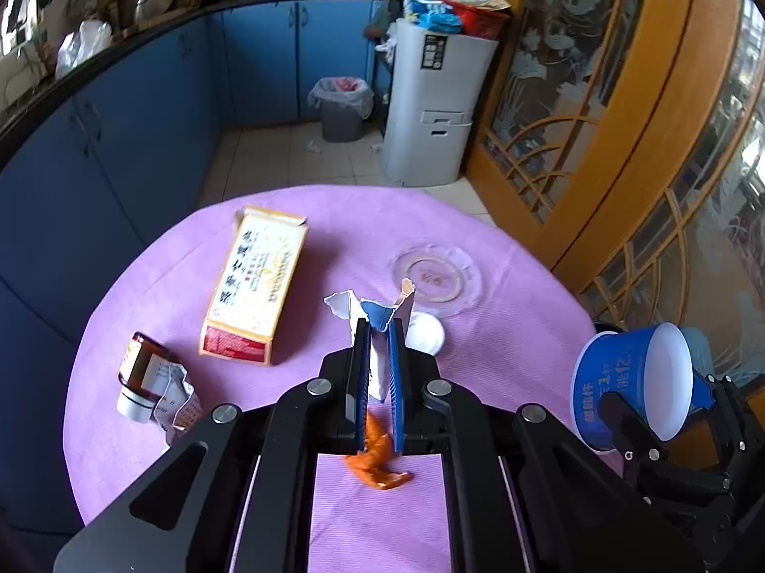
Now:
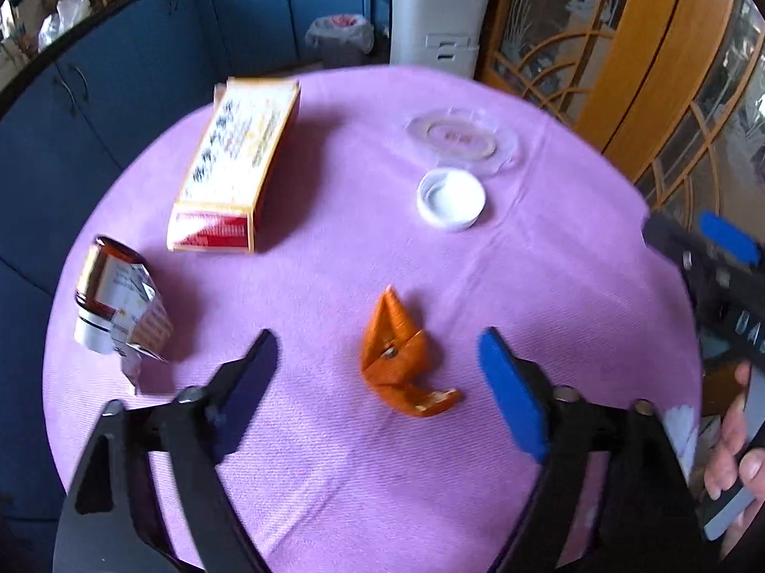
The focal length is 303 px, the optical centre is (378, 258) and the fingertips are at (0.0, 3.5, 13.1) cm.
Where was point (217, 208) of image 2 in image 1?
[242, 333]
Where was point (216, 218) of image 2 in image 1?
[240, 339]
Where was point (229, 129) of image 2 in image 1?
[249, 260]
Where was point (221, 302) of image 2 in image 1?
[243, 398]
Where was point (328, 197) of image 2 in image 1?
[326, 326]
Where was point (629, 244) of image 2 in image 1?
[562, 367]
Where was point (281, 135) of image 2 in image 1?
[293, 275]
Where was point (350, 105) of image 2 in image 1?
[347, 234]
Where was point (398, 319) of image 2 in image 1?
[371, 426]
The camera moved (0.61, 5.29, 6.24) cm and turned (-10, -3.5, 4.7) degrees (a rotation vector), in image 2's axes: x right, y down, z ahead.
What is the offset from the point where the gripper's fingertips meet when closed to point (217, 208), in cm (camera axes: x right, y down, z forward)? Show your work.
In image 1: (242, 333)
Lens distortion: too large to triangulate
Estimated depth ≈ 14.7 cm
Right of the camera ≈ -8.8 cm
Down from the camera ≈ -2.7 cm
From the fingertips = (right, down, depth) - fingertips = (-8.8, -2.7, 14.7) - (0.0, 3.5, 13.1) = (-8.8, -6.2, 1.6) cm
Would the fingertips close on that exact spot? no
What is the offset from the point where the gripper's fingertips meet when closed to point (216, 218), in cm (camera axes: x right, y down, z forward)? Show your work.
In image 1: (240, 339)
Lens distortion: too large to triangulate
Estimated depth ≈ 14.6 cm
Right of the camera ≈ -8.8 cm
Down from the camera ≈ -2.1 cm
From the fingertips = (right, down, depth) - fingertips = (-8.8, -2.1, 14.6) - (0.0, 3.5, 13.1) = (-8.8, -5.6, 1.5) cm
Would the fingertips close on that exact spot? no
